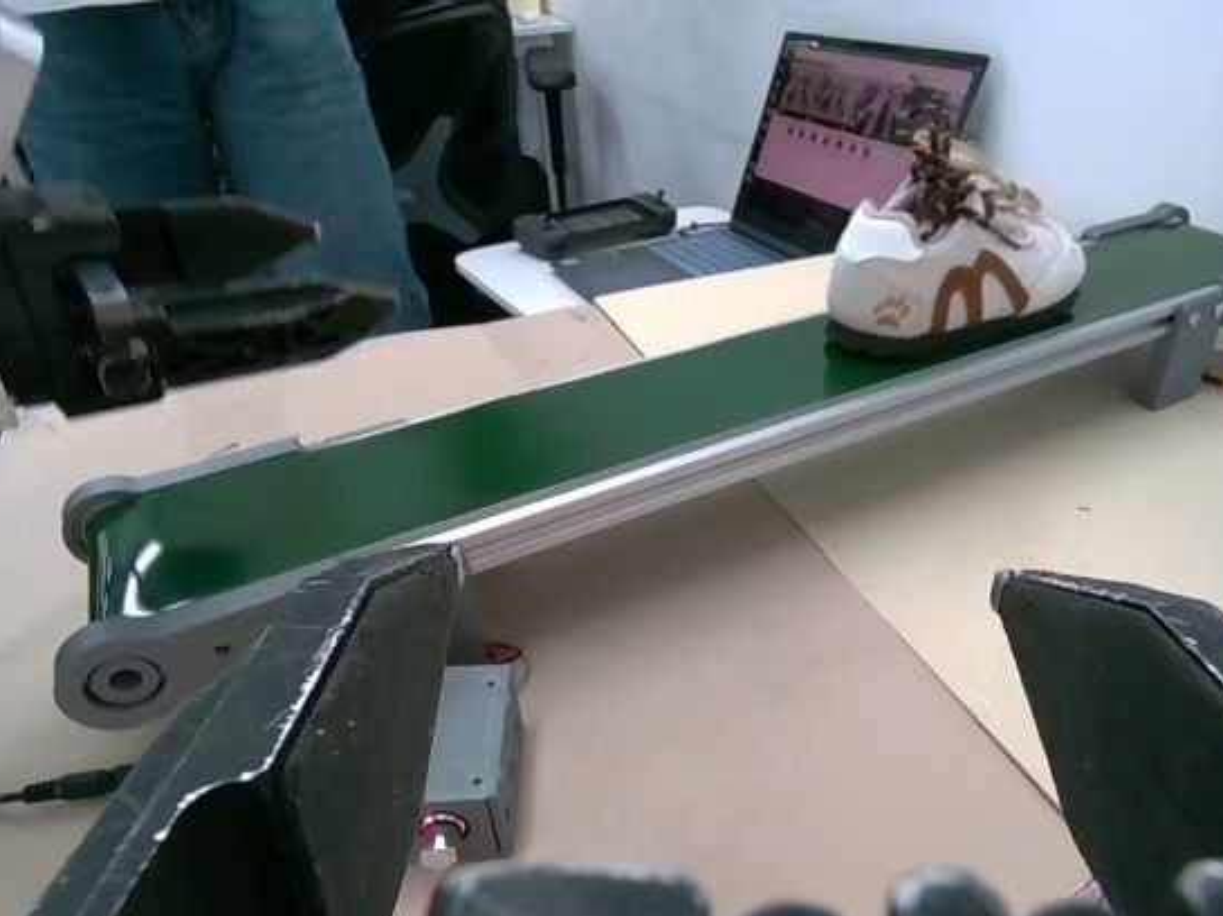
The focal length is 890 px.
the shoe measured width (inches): 4.1
